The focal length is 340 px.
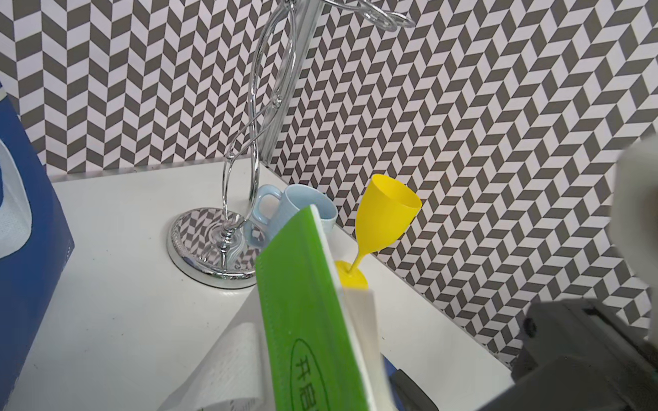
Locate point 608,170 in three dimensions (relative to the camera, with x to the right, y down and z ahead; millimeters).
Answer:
(407, -47, 519)

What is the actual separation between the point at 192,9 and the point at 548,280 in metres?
0.69

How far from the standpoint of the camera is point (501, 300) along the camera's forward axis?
618 millimetres

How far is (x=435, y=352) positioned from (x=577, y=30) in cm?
48.4

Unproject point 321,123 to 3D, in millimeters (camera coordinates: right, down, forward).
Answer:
(-15, -160, 732)

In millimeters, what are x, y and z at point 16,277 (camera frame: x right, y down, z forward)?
(-252, 55, 254)

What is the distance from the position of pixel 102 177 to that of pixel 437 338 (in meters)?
0.58

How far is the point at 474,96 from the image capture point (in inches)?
23.04

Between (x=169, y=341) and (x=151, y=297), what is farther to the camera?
(x=151, y=297)

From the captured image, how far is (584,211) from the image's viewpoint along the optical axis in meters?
0.54

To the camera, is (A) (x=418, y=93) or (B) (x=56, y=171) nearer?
(B) (x=56, y=171)

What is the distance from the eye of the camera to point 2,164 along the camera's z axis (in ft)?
0.75

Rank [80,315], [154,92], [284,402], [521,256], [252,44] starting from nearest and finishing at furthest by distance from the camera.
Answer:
[284,402]
[80,315]
[154,92]
[521,256]
[252,44]

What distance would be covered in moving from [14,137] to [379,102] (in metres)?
0.55

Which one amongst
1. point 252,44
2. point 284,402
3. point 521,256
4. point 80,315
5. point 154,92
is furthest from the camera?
point 252,44

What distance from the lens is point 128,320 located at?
0.34 meters

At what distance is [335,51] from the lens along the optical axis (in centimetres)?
69.0

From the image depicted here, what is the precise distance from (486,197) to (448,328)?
22.5 centimetres

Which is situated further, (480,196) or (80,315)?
(480,196)

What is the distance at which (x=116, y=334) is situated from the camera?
1.060 ft

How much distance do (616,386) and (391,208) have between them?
0.38 metres

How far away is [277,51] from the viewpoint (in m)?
0.70

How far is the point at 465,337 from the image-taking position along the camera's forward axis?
59.0cm
